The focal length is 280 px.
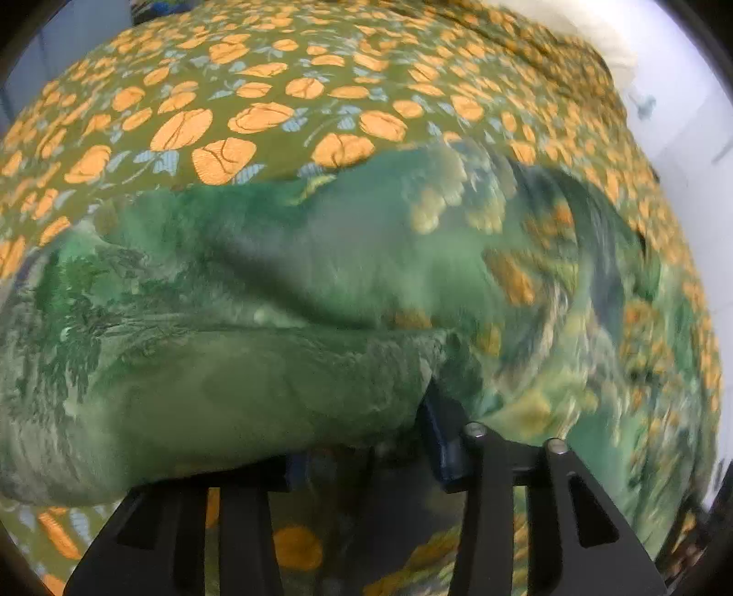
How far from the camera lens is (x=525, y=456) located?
66mm

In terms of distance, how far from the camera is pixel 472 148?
14.1 cm

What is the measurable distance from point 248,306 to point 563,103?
79.5 cm

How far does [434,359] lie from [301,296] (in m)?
0.053

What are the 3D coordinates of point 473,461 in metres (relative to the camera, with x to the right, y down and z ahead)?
(0.030, 0.044, 0.064)

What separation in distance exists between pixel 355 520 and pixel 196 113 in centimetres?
27.3

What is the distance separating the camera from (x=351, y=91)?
0.617 feet

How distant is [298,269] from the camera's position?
10.2 centimetres

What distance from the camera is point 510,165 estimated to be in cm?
14.4

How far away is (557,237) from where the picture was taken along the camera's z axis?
0.130m

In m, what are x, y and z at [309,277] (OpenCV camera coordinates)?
(-0.020, -0.009, 0.102)

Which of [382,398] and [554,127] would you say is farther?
[554,127]

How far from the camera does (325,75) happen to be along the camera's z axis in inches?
7.78

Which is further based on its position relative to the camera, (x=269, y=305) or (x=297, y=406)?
(x=269, y=305)

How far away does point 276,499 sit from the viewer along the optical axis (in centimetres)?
8.4

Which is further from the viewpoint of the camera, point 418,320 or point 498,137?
point 498,137

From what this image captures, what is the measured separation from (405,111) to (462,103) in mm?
85

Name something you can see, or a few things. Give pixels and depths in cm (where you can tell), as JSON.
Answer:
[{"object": "olive bedspread", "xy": [228, 114], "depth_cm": 15.6}, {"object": "white wall", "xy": [687, 137]}]
